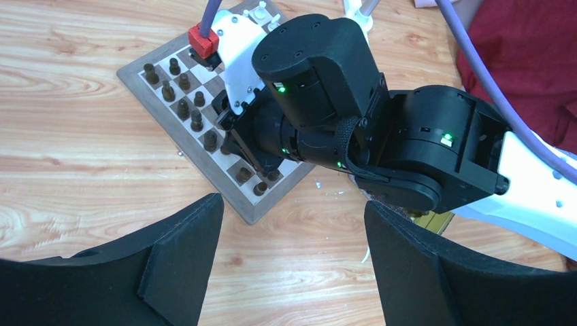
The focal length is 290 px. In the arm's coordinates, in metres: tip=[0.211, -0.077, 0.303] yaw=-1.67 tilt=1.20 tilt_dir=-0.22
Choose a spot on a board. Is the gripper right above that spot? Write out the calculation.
Board: pixel (219, 166)
Going straight down, the gripper lands at: (233, 238)
Gap right in the image: about -0.031 m
Gap up in the image: about 0.097 m
Image right, in the arm's axes = (cos(yaw), sin(yaw)) = (cos(-1.67), sin(-1.67)) = (-0.099, -0.995)
Image up, in the arm's axes = (-sin(yaw), cos(yaw)) = (0.995, -0.099)
Move = gap right * image right + gap up * image up = -0.031 * (-0.099, -0.995) + 0.097 * (0.995, -0.099) = (0.100, 0.021) m
Goal = tip + move = (0.211, -0.077) + (0.100, 0.021) = (0.311, -0.056) m
Distance to move = sqrt(0.100^2 + 0.021^2) = 0.102 m
Lined up (within 0.02 m)? 0.102 >= 0.02, so no
